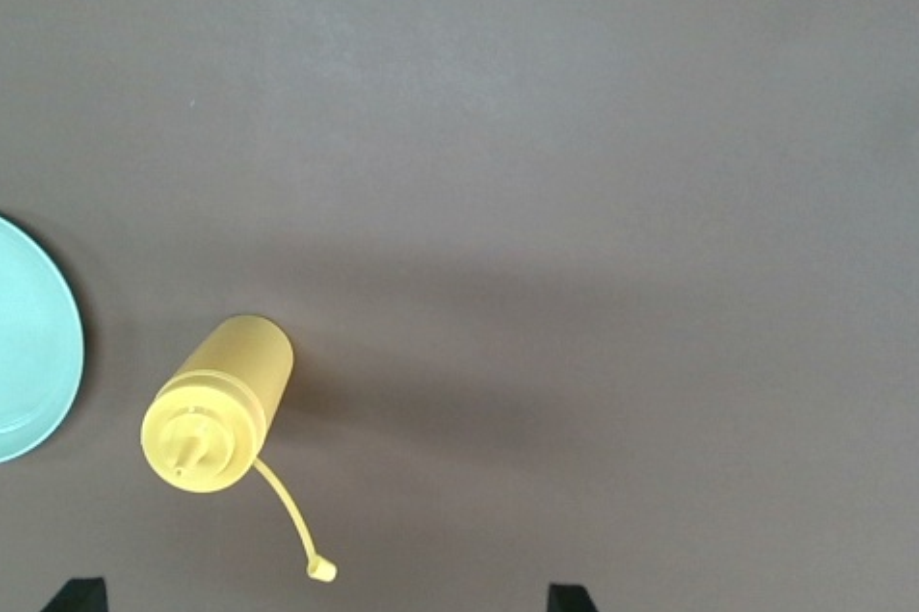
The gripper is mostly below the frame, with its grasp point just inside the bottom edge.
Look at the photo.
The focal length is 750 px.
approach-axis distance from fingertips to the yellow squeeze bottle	21.9 centimeters
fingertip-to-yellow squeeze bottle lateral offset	left 7.8 centimeters
